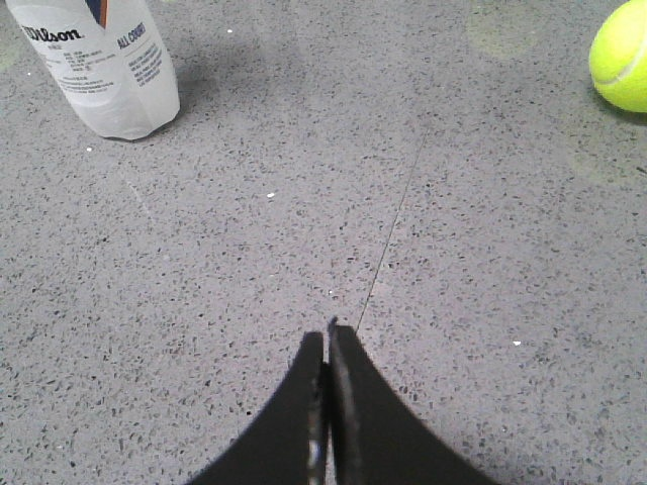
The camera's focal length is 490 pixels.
In the real scene, point [29, 438] and point [583, 54] are separated by 39 cm, point to point.
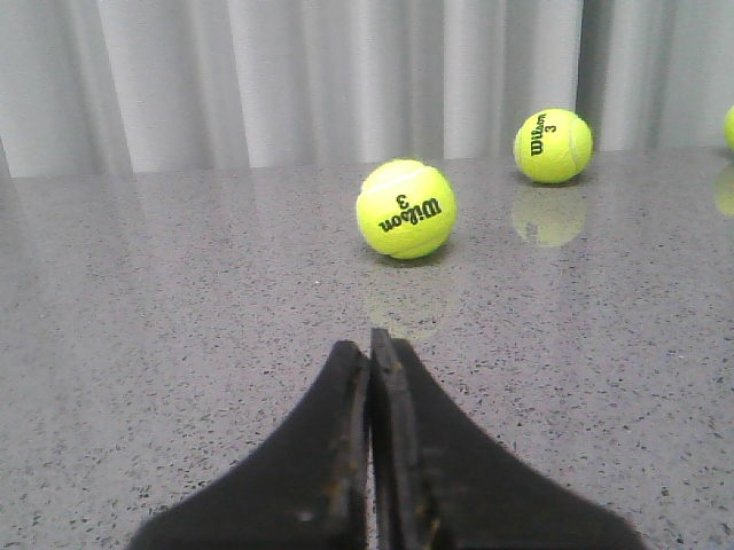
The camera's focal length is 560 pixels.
In the real scene, point [164, 394] and point [143, 276] are separated by 15 cm, point to point.
